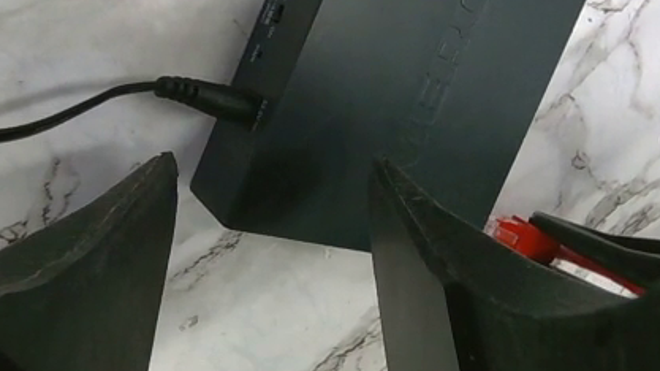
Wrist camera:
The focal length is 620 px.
**fingers to the embossed MERCURY lettering how far**
78 mm.

